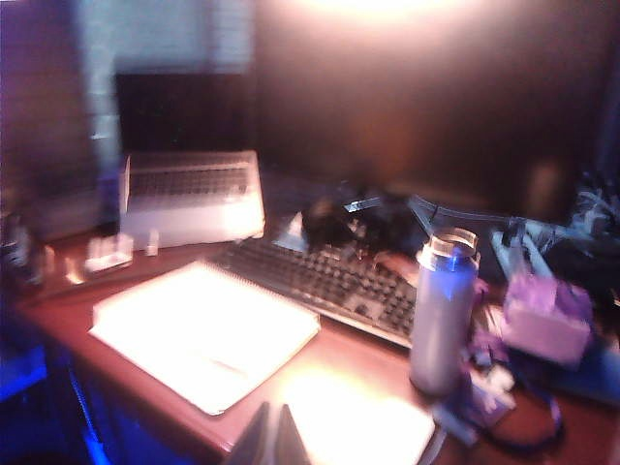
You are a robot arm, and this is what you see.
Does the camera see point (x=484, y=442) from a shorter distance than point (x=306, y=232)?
yes

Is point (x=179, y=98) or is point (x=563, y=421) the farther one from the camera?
point (x=179, y=98)

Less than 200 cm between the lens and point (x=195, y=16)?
yes

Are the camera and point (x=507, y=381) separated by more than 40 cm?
yes

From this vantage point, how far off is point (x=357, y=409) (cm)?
approximately 54.2 cm

